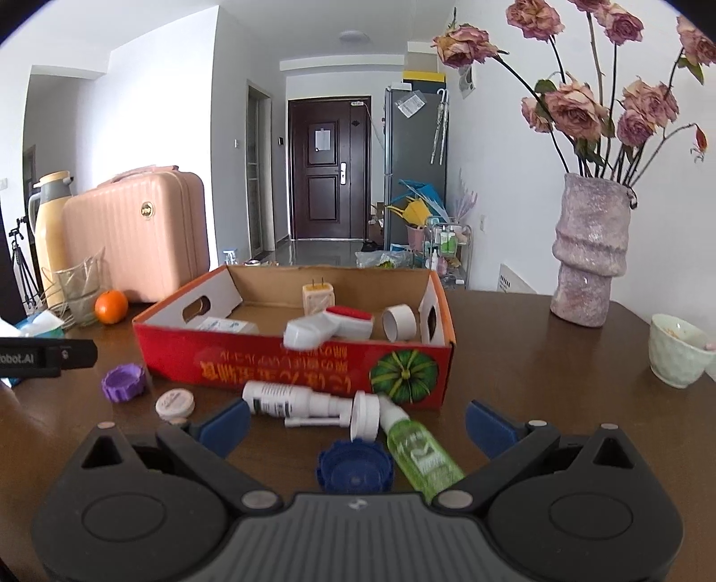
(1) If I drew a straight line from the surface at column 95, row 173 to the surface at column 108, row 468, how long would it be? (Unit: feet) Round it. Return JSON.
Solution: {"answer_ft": 13}
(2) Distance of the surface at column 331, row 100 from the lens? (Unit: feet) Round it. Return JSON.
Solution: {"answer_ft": 13}
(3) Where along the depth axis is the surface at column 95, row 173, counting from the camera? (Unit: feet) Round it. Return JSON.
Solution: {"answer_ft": 8}
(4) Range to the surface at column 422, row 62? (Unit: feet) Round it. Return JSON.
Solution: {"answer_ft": 9}
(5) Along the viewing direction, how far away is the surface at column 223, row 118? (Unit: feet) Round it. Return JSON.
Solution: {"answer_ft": 8}
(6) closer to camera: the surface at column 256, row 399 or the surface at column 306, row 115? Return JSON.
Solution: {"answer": "surface at column 256, row 399"}
